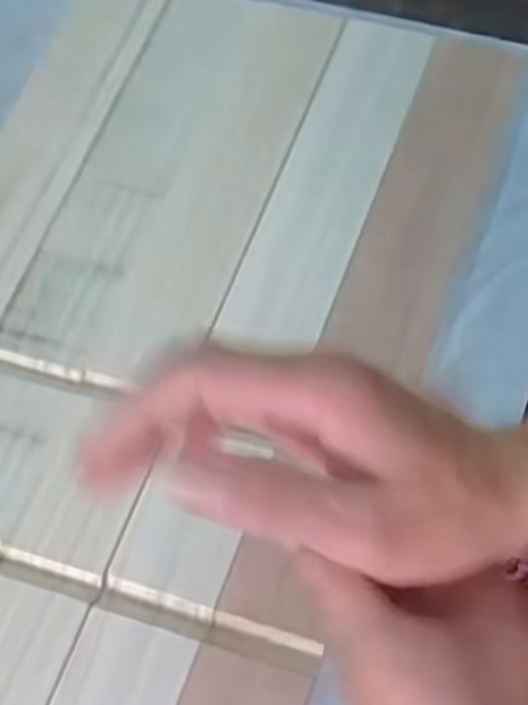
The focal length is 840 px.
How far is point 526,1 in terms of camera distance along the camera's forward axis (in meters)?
0.555

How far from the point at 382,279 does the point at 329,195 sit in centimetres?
5.9

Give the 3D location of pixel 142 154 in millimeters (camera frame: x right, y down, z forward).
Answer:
(-67, -112, 530)

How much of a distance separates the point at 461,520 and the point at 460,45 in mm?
368

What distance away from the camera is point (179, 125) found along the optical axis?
53.5 centimetres

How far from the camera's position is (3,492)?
0.446 m

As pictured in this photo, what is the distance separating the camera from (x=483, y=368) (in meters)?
0.439

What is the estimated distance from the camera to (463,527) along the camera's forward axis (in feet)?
0.837

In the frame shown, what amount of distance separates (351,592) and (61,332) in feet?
0.911

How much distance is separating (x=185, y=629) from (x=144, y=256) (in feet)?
0.702

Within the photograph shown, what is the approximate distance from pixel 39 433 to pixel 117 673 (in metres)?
0.134

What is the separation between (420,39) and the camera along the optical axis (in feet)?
1.749

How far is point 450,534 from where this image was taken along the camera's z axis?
254 millimetres

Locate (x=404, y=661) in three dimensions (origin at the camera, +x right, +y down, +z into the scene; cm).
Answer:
(4.3, 9.6, 24.7)

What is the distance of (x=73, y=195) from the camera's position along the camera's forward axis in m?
0.525

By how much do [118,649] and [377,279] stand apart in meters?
0.238

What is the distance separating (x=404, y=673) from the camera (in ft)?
0.807

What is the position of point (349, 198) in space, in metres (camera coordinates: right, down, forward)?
(0.051, -0.085, 0.491)
